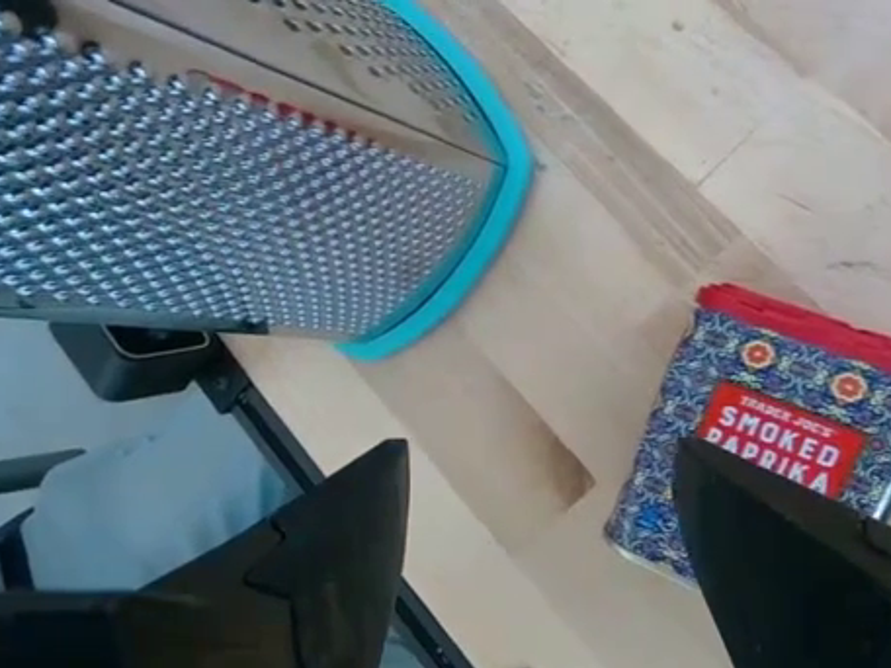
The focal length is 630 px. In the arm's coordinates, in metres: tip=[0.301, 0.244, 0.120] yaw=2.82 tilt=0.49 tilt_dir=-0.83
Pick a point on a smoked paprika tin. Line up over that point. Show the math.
Smoked paprika tin: pixel (811, 393)
Spot straight below the gripper: (657, 368)
Gap right in the picture ≈ 0.044 m
Gap up in the picture ≈ 0.003 m
Picture right, in the arm's axes = (cos(yaw), sin(yaw)) = (cos(2.82), sin(2.82)) = (-0.949, 0.316)
Picture up, in the arm's axes = (-sin(yaw), cos(yaw)) = (-0.316, -0.949)
Move = gap right * picture right + gap up * picture up = 0.044 * (-0.949, 0.316) + 0.003 * (-0.316, -0.949) = (-0.043, 0.011) m
New position = tip + move = (0.301, 0.244) + (-0.043, 0.011) = (0.258, 0.255) m
Distance to move = sqrt((-0.043)^2 + 0.011^2) = 0.044 m
Lined up before moving (within 0.02 m)? 0.044 >= 0.02, so no
